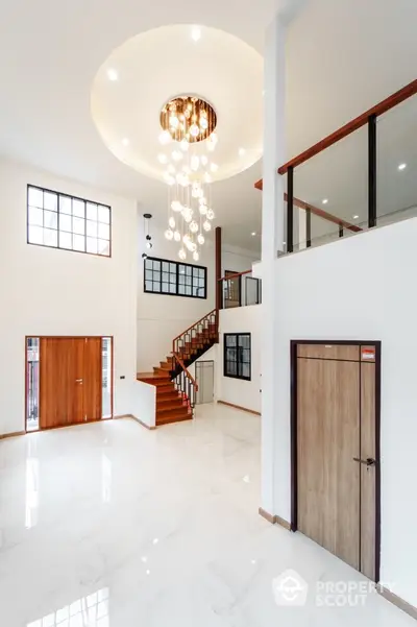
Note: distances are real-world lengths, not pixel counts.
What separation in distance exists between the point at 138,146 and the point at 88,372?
521 cm

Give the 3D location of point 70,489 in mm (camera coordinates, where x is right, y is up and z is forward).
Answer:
(-1897, -2420, 4027)

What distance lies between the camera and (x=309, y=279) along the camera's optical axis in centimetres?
308

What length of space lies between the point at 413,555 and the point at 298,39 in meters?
5.59

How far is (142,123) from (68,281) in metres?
3.71

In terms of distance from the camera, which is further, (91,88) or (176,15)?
(91,88)

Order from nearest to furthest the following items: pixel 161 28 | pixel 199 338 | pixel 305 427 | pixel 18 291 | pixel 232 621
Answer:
1. pixel 232 621
2. pixel 305 427
3. pixel 161 28
4. pixel 18 291
5. pixel 199 338

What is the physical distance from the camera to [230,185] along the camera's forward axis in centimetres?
701

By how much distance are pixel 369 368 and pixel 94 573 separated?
3018 millimetres

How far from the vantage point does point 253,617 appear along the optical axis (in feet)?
7.16

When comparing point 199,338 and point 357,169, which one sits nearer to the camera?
point 357,169

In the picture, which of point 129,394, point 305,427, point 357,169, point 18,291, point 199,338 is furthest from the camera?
point 199,338

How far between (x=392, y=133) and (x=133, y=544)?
531 cm

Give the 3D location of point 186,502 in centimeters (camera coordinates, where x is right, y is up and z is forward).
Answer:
(-28, -237, 369)

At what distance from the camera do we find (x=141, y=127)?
5.61m

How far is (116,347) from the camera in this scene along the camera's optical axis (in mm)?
7406

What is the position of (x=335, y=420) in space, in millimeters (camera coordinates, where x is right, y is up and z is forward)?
(1228, -1041, 2842)

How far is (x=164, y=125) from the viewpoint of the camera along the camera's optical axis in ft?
18.2

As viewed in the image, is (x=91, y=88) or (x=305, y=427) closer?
(x=305, y=427)

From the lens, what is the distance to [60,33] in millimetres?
3689

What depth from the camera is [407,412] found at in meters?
2.28

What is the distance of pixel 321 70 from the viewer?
164 inches

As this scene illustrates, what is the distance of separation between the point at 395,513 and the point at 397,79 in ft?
18.3
